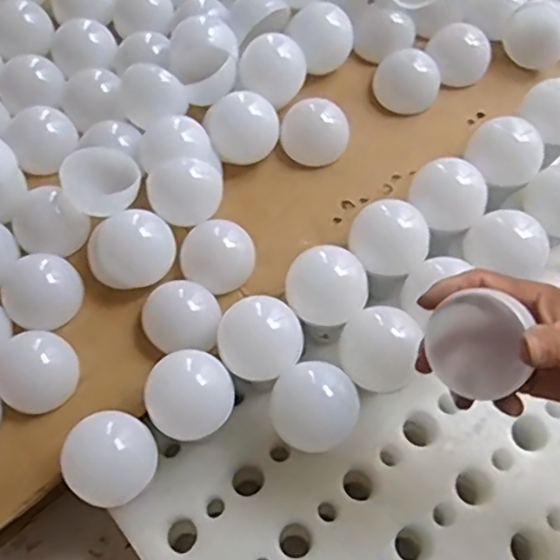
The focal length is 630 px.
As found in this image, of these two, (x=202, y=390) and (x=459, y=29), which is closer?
(x=202, y=390)

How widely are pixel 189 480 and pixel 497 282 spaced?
11.49 inches

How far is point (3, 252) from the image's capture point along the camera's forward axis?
1.735 ft

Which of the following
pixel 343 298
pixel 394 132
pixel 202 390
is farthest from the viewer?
pixel 394 132

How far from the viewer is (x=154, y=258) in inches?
20.74

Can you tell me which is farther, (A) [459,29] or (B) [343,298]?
(A) [459,29]

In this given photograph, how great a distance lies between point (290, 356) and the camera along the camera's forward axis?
0.478 metres

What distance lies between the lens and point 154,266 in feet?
1.731

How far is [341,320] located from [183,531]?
0.224 metres

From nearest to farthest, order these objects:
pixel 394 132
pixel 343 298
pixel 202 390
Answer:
1. pixel 202 390
2. pixel 343 298
3. pixel 394 132

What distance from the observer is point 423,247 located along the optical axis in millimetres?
523

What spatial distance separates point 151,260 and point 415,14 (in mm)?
396

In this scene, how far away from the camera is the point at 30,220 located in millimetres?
546

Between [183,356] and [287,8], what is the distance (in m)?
0.376

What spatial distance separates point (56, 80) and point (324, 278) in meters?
0.345

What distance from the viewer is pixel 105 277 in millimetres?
535

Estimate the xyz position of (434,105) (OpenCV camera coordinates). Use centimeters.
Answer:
(15.8, -17.8, 65.6)

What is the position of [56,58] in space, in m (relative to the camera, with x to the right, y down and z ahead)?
(-0.229, -0.227, 0.644)

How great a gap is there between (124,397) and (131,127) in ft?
0.839

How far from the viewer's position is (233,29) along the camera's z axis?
0.614m

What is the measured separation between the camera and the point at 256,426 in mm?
533

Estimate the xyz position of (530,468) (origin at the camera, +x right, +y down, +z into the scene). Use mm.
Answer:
(209, 158, 527)
